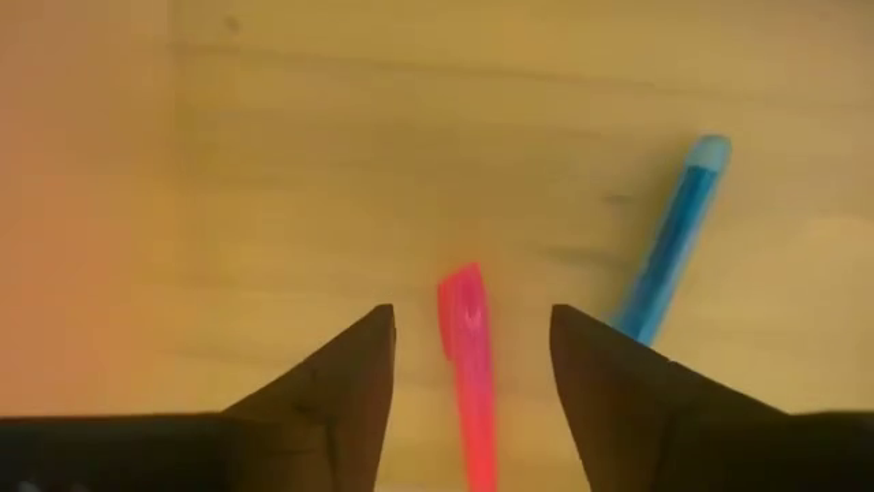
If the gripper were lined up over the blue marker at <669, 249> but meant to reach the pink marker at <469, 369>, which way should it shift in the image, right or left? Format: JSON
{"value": "left"}
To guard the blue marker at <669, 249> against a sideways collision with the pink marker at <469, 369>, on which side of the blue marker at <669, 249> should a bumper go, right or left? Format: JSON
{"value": "left"}
